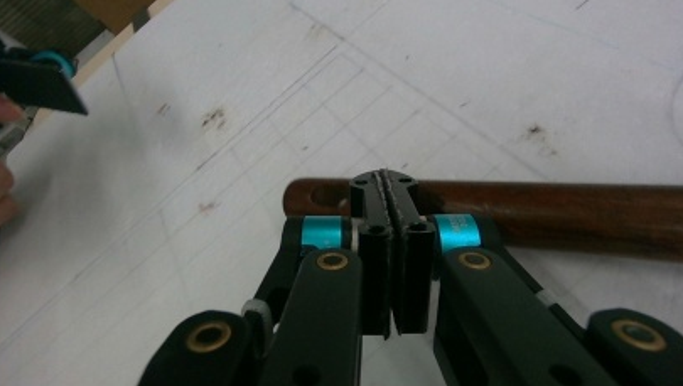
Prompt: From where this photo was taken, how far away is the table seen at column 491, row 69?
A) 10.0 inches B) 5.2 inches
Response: B

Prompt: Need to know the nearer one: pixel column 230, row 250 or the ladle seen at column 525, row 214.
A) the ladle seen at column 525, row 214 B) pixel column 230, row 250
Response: A

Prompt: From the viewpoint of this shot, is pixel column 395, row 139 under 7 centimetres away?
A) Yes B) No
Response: B

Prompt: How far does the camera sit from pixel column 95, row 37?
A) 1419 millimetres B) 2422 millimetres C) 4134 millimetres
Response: B

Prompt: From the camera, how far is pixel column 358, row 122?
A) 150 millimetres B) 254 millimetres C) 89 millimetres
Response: A

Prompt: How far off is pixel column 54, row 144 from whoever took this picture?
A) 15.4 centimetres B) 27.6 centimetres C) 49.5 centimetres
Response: B

